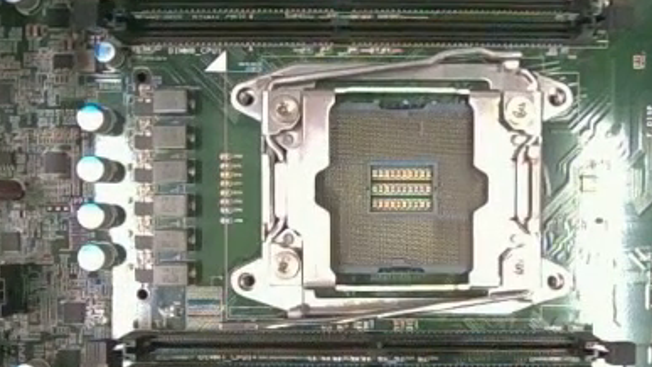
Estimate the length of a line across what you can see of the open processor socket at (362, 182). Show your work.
Physical size ~ 8.3 cm
Edges: (262, 182), (539, 184)
Size in pixels = sqrt((539 - 262)**2 + (184 - 182)**2) = 277 px
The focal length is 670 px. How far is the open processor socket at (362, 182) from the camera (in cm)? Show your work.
Distance from the camera = focal length * physical size / size in pixels = 670 * 8.3 / 277 = 20.1 cm
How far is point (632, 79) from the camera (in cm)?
20.3
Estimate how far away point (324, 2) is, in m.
0.200
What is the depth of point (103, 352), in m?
0.187
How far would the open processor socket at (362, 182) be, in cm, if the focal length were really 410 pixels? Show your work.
Distance from the camera = focal length * physical size / size in pixels = 410 * 8.3 / 277 = 12.3 cm
